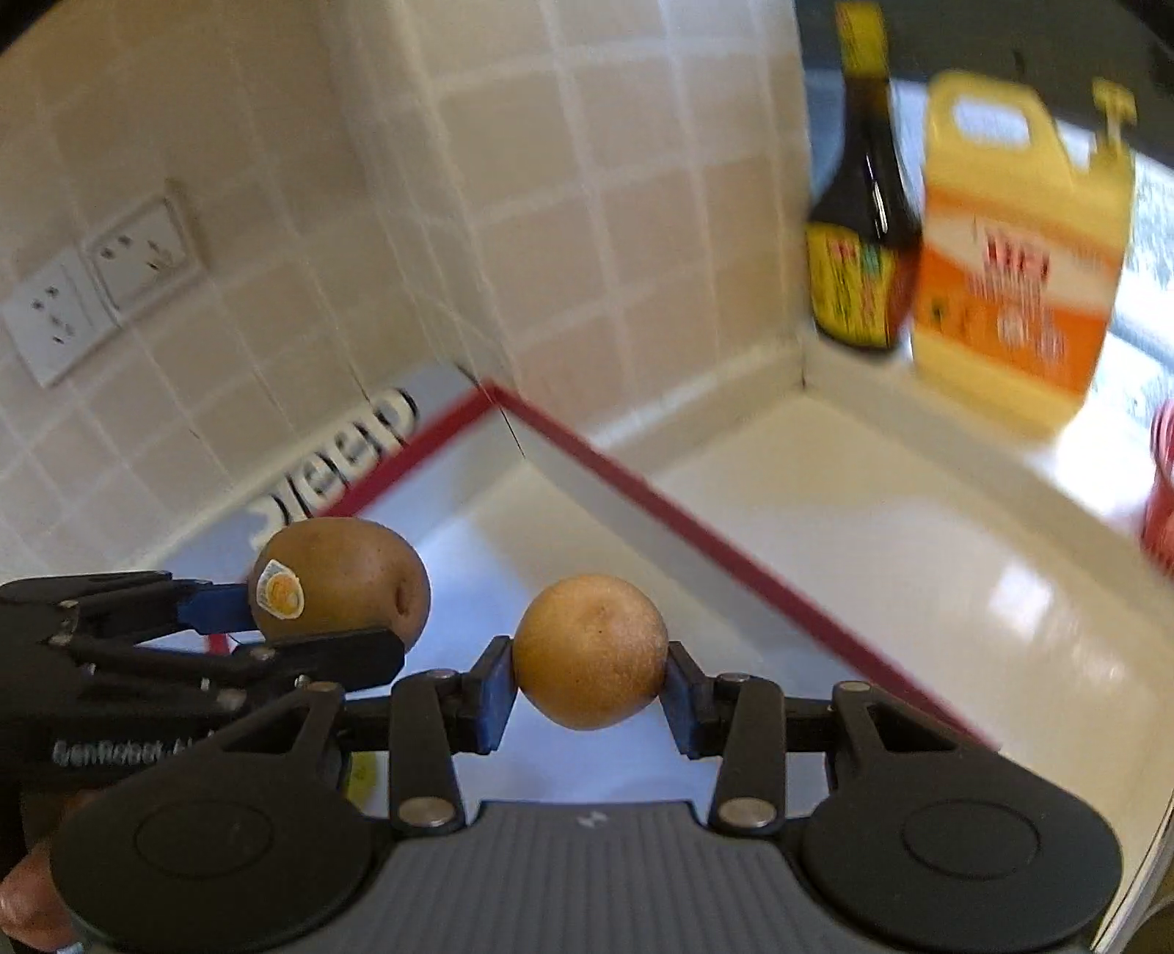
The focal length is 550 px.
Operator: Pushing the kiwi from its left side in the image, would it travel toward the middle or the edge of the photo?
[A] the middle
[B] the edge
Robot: A
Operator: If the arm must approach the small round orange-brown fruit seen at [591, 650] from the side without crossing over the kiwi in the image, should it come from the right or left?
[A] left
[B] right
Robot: B
